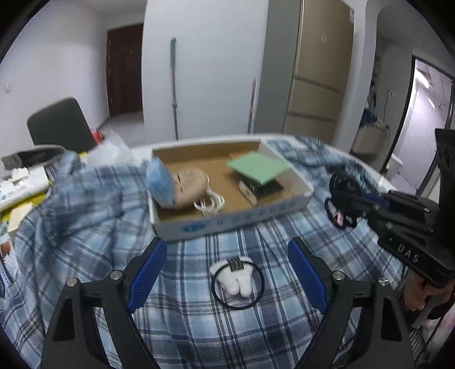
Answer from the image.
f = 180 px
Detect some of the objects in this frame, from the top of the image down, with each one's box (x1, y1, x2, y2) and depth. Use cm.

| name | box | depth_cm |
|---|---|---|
| clear plastic bag | [82, 131, 140, 167] | 29.5 |
| cardboard box | [149, 137, 313, 241] | 36.2 |
| green sticky note pad | [226, 152, 289, 185] | 27.7 |
| beige round object | [172, 168, 208, 209] | 24.3 |
| white cable | [193, 175, 225, 217] | 23.7 |
| white tooth-shaped toy | [209, 256, 253, 297] | 15.5 |

